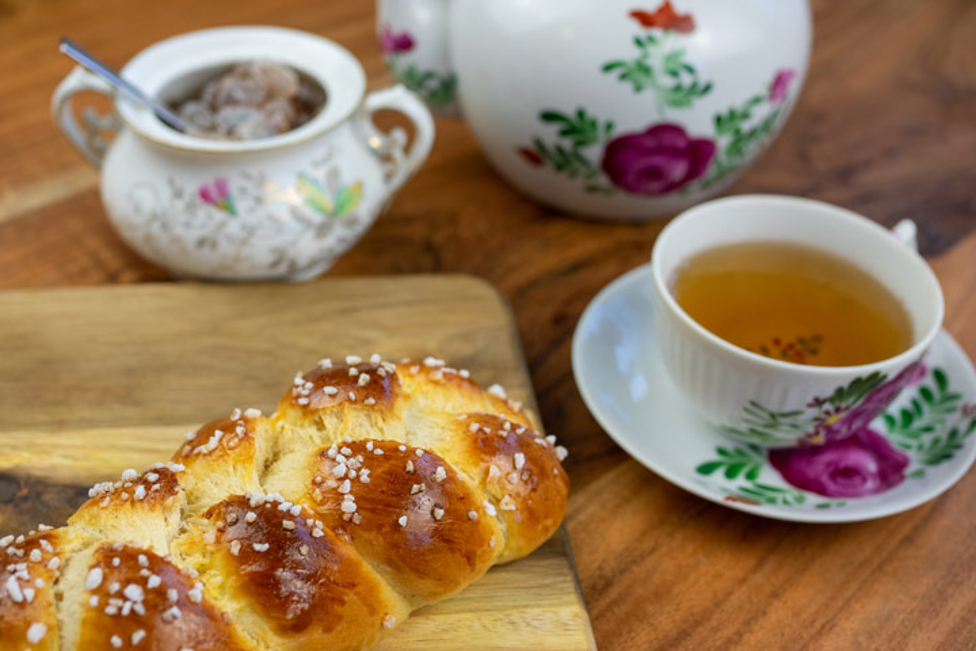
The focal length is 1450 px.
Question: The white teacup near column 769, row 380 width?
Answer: 9.6 cm.

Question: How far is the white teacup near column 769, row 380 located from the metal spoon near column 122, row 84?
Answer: 26.1 cm.

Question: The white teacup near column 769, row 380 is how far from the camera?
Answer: 48.0 cm.

